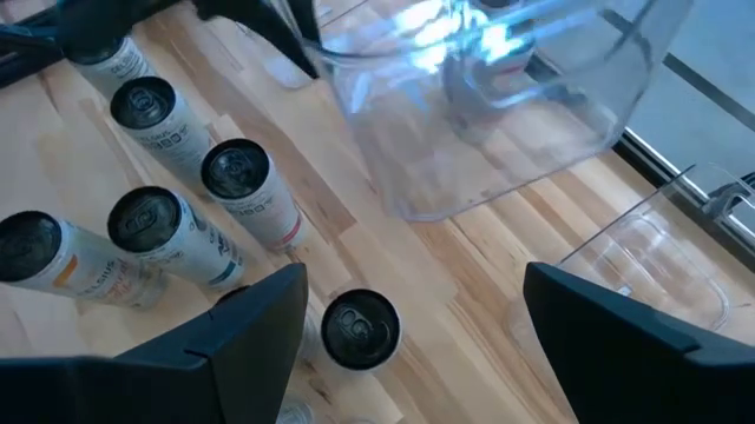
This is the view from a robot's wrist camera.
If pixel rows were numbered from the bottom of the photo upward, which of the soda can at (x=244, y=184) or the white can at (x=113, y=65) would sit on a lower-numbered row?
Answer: the soda can
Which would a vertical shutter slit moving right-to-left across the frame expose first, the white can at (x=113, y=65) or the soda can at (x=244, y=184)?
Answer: the soda can
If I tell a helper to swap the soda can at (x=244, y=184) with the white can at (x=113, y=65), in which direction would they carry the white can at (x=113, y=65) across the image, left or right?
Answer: right
